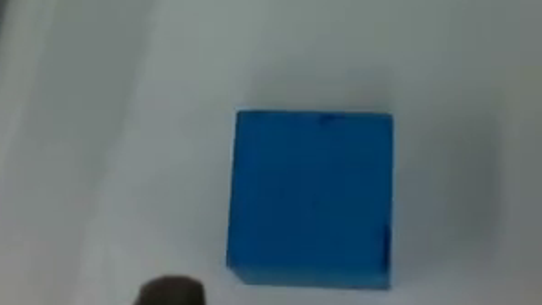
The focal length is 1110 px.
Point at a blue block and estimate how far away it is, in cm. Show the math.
Pixel: (312, 196)
Edge pixels: (308, 286), (313, 112)
Size in pixels = √((313 - 308)² + (286 - 112)²) = 174 px
Real size ≈ 5.5 cm
Depth = focal length · real size / size in pixels = 1110 · 5.5 / 174 = 35.1 cm
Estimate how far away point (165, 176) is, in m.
0.40
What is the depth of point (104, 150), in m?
0.41
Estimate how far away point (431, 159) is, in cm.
39.1
